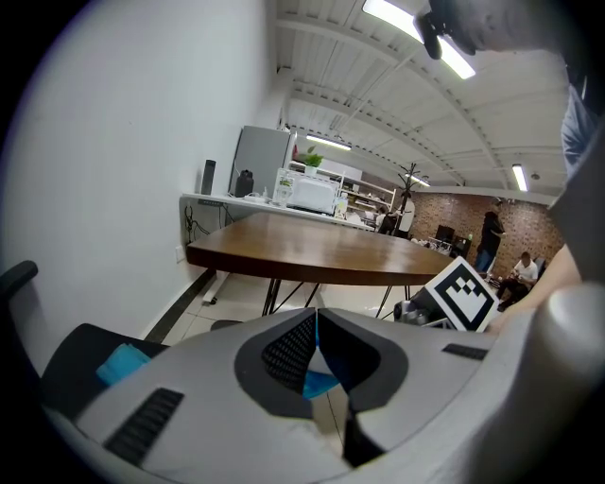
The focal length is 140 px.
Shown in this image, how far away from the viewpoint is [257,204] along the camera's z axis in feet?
2.442

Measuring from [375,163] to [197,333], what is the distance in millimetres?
5119

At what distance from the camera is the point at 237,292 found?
3.345 ft

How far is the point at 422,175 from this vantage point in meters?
3.687

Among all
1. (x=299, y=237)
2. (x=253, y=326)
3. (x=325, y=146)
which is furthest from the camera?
(x=325, y=146)

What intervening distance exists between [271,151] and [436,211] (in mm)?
5122

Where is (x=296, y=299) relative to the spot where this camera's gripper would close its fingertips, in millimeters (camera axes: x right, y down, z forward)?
(-150, 464, 1017)

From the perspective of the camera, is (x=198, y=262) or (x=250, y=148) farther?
(x=250, y=148)

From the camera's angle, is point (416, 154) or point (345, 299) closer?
point (345, 299)

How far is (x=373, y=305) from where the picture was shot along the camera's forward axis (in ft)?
4.083

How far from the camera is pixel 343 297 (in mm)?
1305

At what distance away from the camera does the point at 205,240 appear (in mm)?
196

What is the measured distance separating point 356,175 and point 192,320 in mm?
4686

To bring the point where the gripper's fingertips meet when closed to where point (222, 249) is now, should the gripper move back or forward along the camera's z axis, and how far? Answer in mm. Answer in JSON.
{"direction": "forward", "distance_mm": 74}

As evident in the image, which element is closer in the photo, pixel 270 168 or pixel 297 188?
pixel 297 188

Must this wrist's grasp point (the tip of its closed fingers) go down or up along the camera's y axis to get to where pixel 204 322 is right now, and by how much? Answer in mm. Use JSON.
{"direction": "down", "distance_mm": 471}

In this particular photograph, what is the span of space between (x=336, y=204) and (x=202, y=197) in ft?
2.794

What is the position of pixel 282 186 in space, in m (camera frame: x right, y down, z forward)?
(-0.178, -0.289, 0.774)

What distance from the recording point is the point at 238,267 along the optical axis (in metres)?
0.181

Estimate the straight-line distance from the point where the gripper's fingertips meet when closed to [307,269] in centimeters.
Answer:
9.1

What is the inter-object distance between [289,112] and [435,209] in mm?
5109

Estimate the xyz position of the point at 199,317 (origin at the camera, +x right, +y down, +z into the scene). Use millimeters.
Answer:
(-715, 504, 687)

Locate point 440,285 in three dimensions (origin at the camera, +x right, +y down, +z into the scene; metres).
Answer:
(0.109, 0.042, 0.094)

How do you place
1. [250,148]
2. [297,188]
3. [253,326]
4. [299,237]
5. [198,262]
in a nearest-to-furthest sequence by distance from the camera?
[253,326] → [198,262] → [299,237] → [297,188] → [250,148]

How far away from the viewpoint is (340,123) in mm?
2735

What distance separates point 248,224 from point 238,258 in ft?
0.732

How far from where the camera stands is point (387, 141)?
292.4 centimetres
